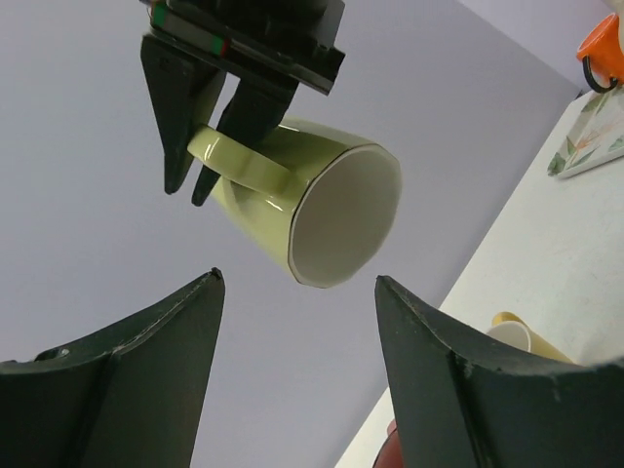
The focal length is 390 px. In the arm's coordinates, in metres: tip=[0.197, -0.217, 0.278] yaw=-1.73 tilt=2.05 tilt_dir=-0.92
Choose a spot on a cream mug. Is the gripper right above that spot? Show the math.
Cream mug: at (315, 195)
Where the gripper would land: below the image
Error right in the image ≈ 0.032 m
Error up in the image ≈ 0.022 m
Image right, in the arm's axes = (cos(yaw), sin(yaw)) = (cos(-1.73), sin(-1.73)) = (-0.159, -0.987)
Image up, in the arm's axes = (-sin(yaw), cos(yaw)) = (0.987, -0.159)
Move = error right × image right + error up × image up = 0.032 × (-0.159, -0.987) + 0.022 × (0.987, -0.159) = (0.017, -0.035) m
Goal = tip + move = (0.197, -0.217) + (0.017, -0.035) = (0.214, -0.252) m
Distance to move = √(0.017² + (-0.035)²) = 0.039 m
Lined up (within 0.02 m)? 0.039 ≥ 0.02, so no
